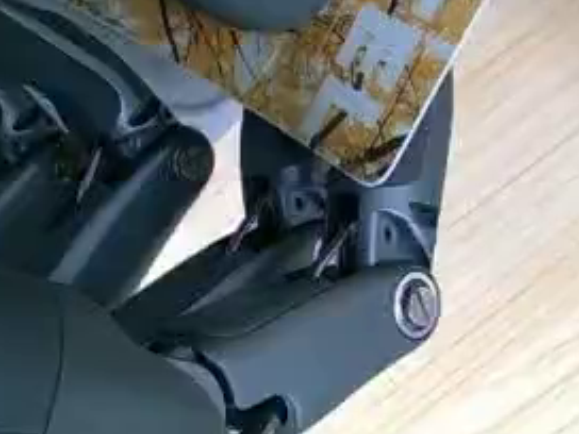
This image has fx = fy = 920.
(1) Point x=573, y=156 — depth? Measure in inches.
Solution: 9 inches, roughly.
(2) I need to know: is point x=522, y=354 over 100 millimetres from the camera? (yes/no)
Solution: Yes
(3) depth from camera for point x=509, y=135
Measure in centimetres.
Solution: 22 centimetres or so.
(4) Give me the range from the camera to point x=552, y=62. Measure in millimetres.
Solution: I'd estimate 207 millimetres.
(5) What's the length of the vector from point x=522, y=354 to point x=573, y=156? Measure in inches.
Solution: approx 2 inches
